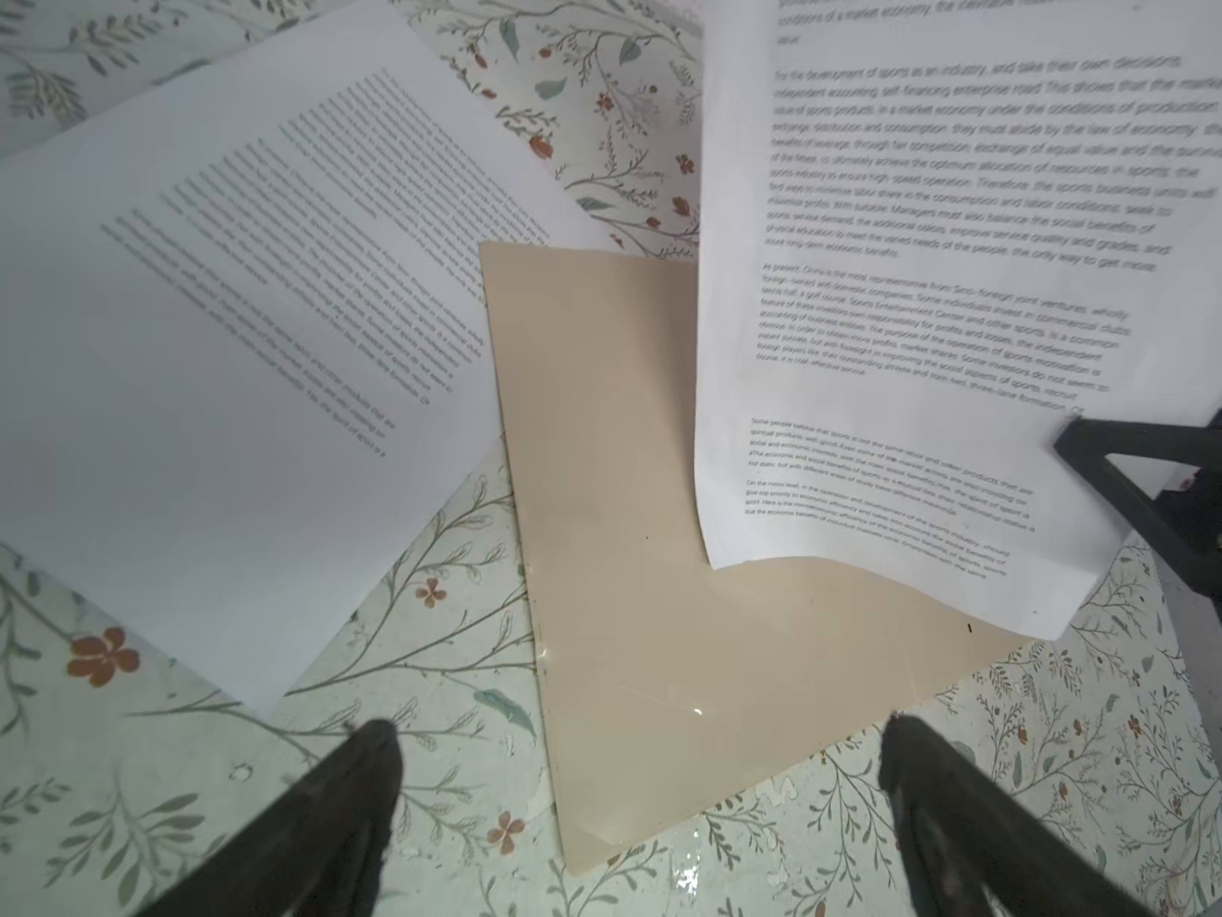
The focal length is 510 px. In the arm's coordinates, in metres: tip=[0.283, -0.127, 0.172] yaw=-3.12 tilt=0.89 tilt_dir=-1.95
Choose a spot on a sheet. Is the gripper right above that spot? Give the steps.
Sheet: pixel (1026, 205)
Spot straight below the gripper: (483, 689)
Error right in the image ≈ 0.150 m
Error up in the image ≈ 0.162 m
Image right, in the arm's axes = (cos(yaw), sin(yaw)) = (cos(-3.12), sin(-3.12)) = (-1.000, -0.022)
Image up, in the arm's axes = (-sin(yaw), cos(yaw)) = (0.022, -1.000)
Move = error right · image right + error up · image up = 0.150 · (-1.000, -0.022) + 0.162 · (0.022, -1.000) = (-0.146, -0.165) m
New position = tip + move = (0.283, -0.127) + (-0.146, -0.165) = (0.137, -0.292) m
Distance to move = √((-0.146)² + (-0.165)²) = 0.220 m
Lined up (within 0.02 m)? 0.220 ≥ 0.02, so no
